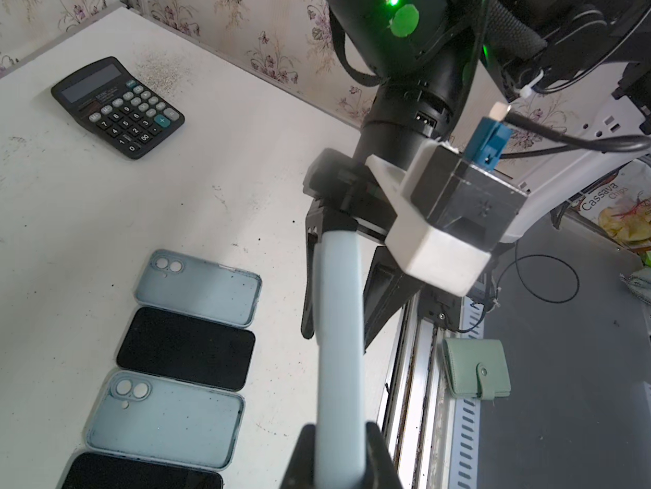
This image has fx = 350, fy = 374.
Q1. Estimate the distance from the camera to the spot at (142, 192). (in centimetres)
A1. 53.0 centimetres

Q2. What's the distance from my viewpoint to the spot at (636, 432), in centimetres?
A2. 55.9 centimetres

Q3. Let me know the depth of the spot at (81, 48). (in centimetres)
A3. 63.5 centimetres

Q4. Camera-wise, the spot at (568, 457) or the spot at (87, 392), which is closer?
A4. The spot at (87, 392)

Q5. If you measured straight from the spot at (636, 432) to the spot at (142, 192) with a ruler, what would you get, in centimetres?
A5. 86.4 centimetres

Q6. Which is farther away in this picture, the spot at (223, 61) or the spot at (302, 474)?
A6. The spot at (223, 61)

